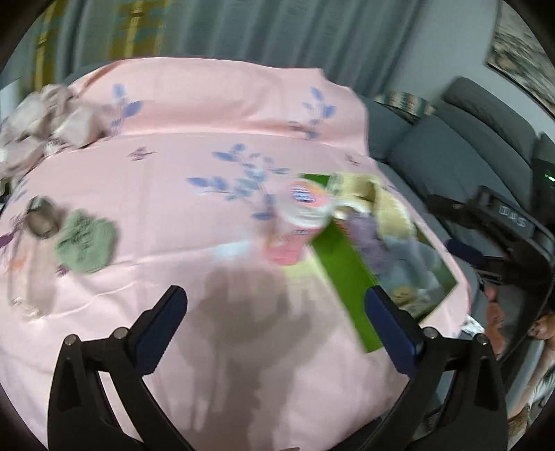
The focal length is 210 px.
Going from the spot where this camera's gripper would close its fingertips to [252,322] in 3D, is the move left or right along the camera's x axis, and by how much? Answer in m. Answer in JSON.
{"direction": "left", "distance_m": 0.029}

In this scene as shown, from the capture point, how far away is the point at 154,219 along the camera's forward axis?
275mm

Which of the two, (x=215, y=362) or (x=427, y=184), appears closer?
(x=215, y=362)

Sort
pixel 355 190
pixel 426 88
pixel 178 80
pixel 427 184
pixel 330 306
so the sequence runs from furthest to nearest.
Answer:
pixel 426 88, pixel 427 184, pixel 178 80, pixel 355 190, pixel 330 306

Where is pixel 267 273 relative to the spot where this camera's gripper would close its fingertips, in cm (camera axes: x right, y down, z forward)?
(-1.3, 2.6, 14.4)

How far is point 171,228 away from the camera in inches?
10.86

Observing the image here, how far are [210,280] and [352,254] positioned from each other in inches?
6.76

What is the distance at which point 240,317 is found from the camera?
22.3 cm

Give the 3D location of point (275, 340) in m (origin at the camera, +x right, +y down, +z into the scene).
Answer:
(-0.002, 0.127, 0.215)

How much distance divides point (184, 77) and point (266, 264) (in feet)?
1.715

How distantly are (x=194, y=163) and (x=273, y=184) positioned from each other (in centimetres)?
16.5

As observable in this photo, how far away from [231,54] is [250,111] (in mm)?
503

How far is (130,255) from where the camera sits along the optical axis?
0.740 feet

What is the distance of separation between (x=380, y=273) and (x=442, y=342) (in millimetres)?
228

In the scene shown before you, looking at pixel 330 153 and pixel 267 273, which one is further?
pixel 330 153

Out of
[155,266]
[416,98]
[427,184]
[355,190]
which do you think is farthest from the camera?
[416,98]

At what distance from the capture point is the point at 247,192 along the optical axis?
373mm

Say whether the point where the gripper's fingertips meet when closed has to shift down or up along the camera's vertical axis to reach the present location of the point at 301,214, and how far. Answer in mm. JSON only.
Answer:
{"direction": "up", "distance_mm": 47}

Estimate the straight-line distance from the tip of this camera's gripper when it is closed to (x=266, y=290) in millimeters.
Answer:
134

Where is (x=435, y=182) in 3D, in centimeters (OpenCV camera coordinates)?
(59.1, -16.7, 62.5)

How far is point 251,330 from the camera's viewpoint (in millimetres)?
217

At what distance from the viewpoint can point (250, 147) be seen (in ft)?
1.594

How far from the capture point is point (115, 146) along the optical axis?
0.359m

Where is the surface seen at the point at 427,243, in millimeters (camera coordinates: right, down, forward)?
(267, 30, 313)

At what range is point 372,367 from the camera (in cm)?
21.0

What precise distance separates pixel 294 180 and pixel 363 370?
253 millimetres

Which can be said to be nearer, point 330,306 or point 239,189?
point 330,306
